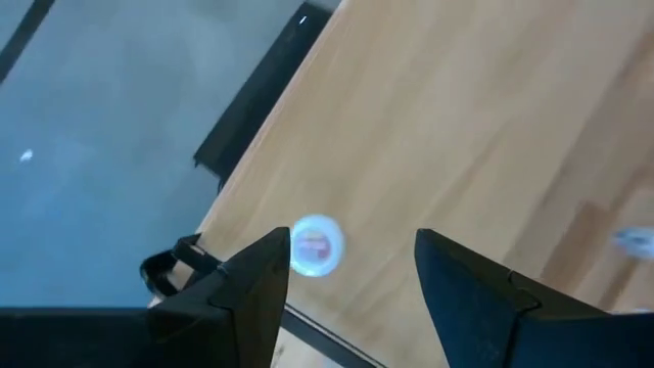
| sensor-to-point <462, 279> distance | 0.078 meters. |
| point <105, 343> camera depth | 0.034 meters. |
| point <145, 98> distance from viewpoint | 1.279 meters. |
| 3D distance between point <382, 52> and point <375, 79> | 0.033 meters. |
| point <375, 79> depth from viewpoint | 0.386 meters. |
| point <300, 126> depth estimate | 0.379 meters. |
